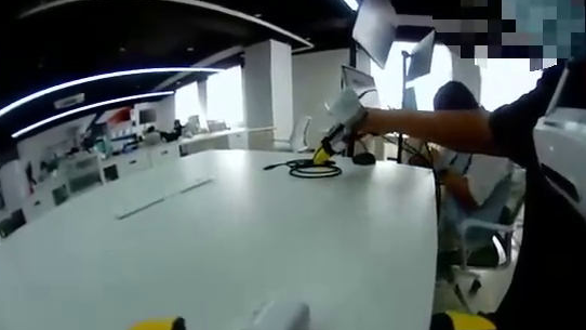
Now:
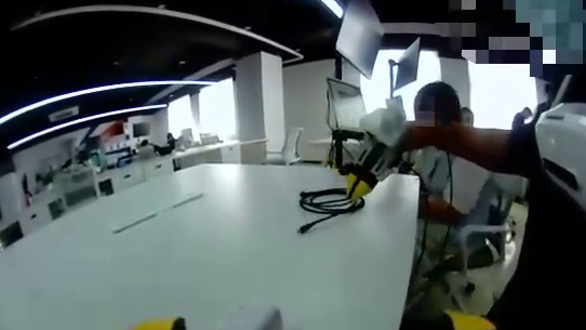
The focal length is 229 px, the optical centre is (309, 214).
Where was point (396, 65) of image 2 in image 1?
[409, 57]
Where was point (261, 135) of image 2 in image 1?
[268, 123]
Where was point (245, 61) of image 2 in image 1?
[254, 48]
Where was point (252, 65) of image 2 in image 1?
[261, 53]
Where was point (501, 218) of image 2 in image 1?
[510, 217]
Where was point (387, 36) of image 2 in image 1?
[401, 28]
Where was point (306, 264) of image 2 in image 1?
[327, 256]
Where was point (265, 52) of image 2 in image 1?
[274, 40]
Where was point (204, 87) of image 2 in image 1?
[212, 74]
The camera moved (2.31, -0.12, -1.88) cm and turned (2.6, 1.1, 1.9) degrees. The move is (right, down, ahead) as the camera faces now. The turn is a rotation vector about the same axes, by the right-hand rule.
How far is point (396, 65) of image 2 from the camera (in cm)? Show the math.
Match in image 1: (409, 57)
Lens distortion: too large to triangulate
Depth ≈ 142.9 cm
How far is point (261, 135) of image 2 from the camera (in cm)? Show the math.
Match in image 1: (268, 123)
Lens distortion: small
With the camera's turn undone = (268, 123) rotated by (-2.6, -1.1, -1.9) degrees = (261, 136)
Disparity in y = 136 - 135 = 1 px, too small to triangulate
Depth ≈ 435.2 cm
